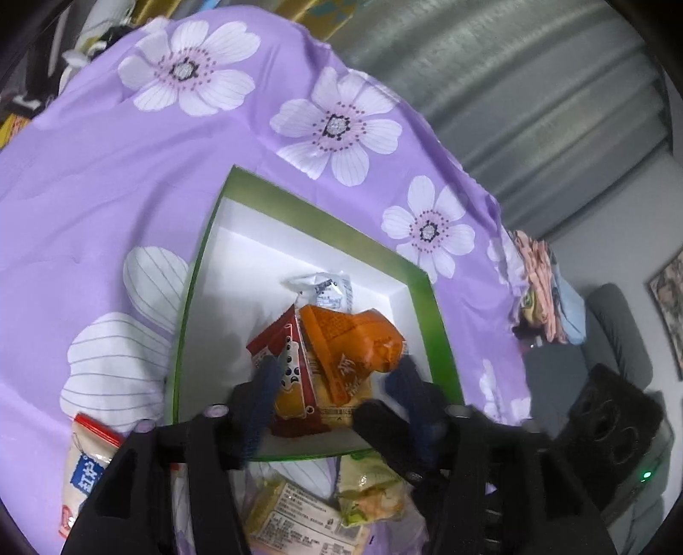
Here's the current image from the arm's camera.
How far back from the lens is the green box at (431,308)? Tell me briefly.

Maybe 0.314 m.

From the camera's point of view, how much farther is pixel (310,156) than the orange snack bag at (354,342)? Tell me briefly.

I'd say 0.229 m.

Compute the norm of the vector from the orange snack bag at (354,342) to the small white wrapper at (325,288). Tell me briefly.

Looks like 0.062 m.

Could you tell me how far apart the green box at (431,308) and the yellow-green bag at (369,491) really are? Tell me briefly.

Approximately 0.224 m.

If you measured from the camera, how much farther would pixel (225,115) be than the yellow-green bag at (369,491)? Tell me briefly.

Pixel (225,115) is farther by 0.155 m.

